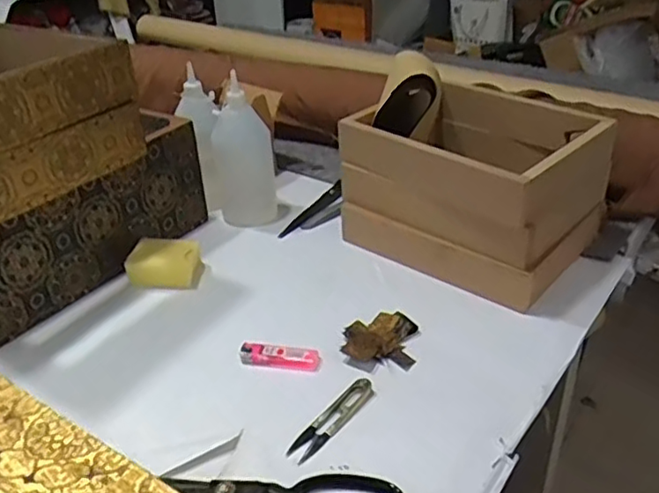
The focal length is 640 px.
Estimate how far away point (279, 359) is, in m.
0.622
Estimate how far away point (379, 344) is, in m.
0.642
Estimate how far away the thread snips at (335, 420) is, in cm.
55.9
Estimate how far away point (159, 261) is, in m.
0.735
